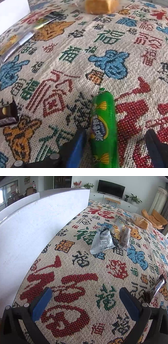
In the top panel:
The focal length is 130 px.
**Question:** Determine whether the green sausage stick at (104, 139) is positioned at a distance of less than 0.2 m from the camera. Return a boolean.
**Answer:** True

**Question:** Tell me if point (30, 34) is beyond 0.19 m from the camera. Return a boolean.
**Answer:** True

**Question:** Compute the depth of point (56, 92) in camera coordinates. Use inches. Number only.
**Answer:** 6.1

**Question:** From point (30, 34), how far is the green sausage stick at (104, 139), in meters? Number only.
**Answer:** 0.255

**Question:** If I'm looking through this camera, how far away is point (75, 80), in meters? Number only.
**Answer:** 0.163

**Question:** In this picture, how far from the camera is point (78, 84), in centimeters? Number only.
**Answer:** 15.8

